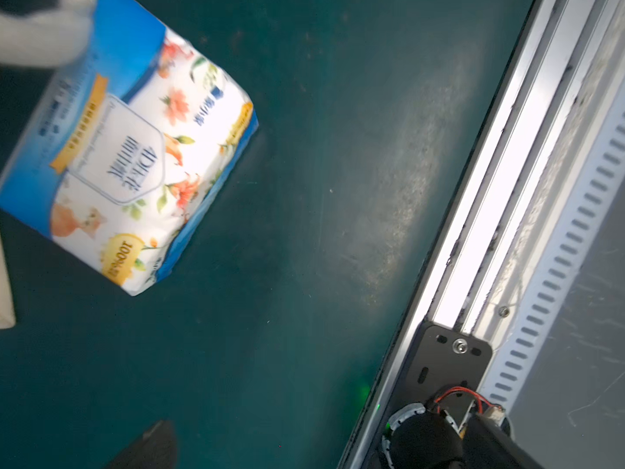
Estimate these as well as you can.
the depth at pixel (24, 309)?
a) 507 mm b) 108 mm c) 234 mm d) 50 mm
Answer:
c)
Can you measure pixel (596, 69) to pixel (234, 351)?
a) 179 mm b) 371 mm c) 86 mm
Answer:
b)
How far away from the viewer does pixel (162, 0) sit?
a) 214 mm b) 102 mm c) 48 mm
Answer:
a)
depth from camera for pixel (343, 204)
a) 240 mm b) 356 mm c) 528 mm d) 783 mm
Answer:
a)
